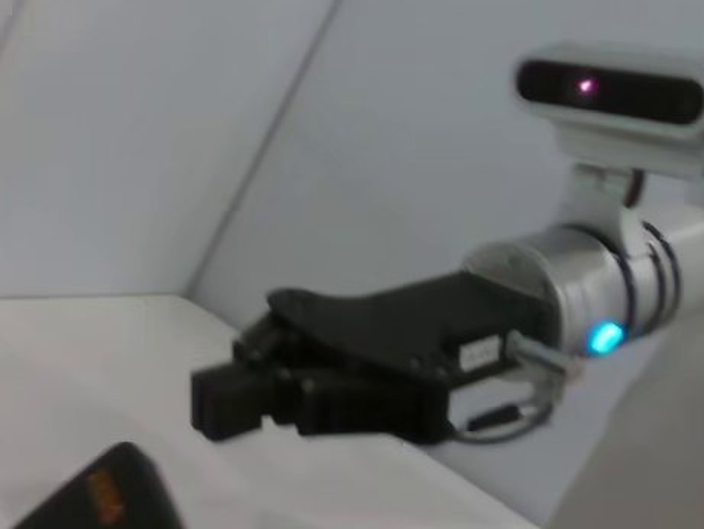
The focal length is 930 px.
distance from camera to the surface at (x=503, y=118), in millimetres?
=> 789 millimetres.
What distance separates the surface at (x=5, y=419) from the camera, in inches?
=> 19.6 inches.
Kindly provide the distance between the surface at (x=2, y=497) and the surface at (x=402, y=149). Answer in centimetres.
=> 50.9 centimetres.
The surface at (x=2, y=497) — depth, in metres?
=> 0.425 metres.
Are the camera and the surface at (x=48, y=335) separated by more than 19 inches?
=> Yes.
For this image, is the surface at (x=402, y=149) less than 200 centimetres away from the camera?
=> Yes.
